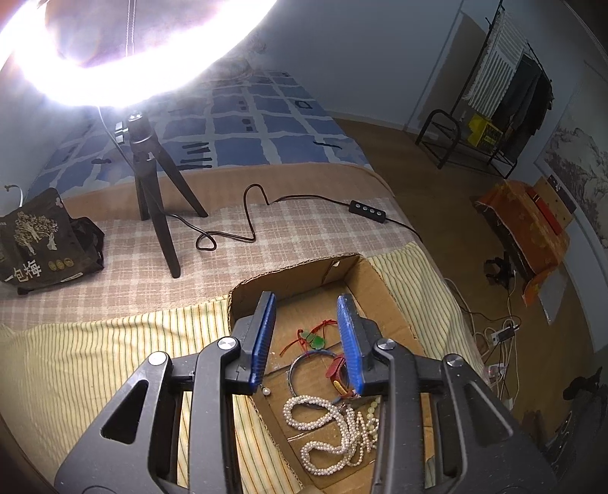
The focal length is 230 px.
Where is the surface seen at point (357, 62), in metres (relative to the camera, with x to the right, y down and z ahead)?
(0.356, -1.213, 1.234)

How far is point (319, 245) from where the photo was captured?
357 mm

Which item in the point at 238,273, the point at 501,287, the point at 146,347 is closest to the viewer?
the point at 146,347

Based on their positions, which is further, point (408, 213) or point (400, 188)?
point (400, 188)

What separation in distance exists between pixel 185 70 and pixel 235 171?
0.285 meters

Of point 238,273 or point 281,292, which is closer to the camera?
point 281,292

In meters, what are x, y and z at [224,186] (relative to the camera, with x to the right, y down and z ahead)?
(-0.142, -0.094, 0.391)

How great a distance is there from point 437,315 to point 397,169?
3.843 ft

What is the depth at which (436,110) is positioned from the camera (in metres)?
1.363

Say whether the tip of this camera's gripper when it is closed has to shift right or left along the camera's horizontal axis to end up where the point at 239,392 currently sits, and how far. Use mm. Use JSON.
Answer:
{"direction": "left", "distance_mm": 21}

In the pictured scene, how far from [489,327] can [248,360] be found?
1.075m

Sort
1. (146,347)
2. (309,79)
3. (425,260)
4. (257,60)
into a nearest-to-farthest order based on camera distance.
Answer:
(146,347), (425,260), (257,60), (309,79)

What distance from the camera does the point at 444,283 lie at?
14.93 inches

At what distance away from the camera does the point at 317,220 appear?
15.22 inches

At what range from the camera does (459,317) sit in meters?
0.317

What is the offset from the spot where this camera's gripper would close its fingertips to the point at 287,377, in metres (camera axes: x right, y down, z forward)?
(-0.019, 0.115, 0.093)

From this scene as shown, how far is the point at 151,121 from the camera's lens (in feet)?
1.730

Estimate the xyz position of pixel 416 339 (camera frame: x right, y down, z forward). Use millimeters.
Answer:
(124, 111, 222)

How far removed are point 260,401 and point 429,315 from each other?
0.270 meters

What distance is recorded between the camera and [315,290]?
0.979 ft

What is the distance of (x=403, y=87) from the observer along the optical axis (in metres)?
1.450

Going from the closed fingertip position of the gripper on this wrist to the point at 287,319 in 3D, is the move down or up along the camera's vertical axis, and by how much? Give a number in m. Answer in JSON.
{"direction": "down", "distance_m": 0.059}

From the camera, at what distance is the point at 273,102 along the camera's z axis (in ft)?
2.441

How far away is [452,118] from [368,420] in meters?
1.799

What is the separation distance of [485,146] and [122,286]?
2.402m

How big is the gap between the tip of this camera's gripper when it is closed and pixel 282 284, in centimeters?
13.0

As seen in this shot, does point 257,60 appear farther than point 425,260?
Yes
